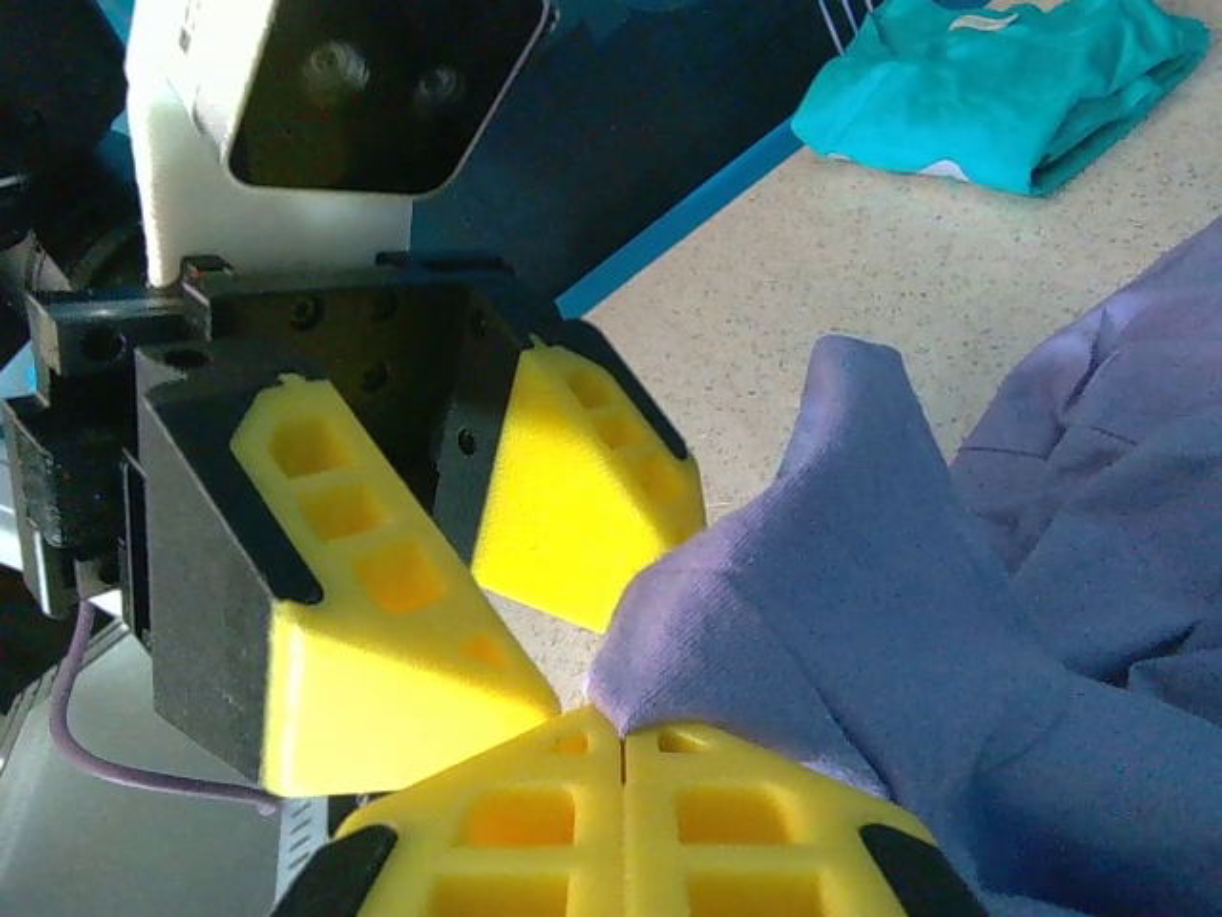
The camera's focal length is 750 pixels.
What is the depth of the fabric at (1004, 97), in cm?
46.8
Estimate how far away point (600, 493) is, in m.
0.14
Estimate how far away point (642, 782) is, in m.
0.07
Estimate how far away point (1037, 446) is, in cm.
32.5
